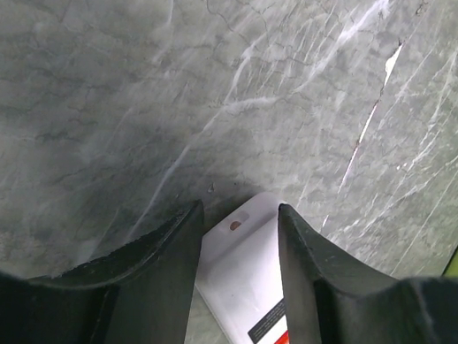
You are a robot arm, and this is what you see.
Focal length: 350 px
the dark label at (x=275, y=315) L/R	right
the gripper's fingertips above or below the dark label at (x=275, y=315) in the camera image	above
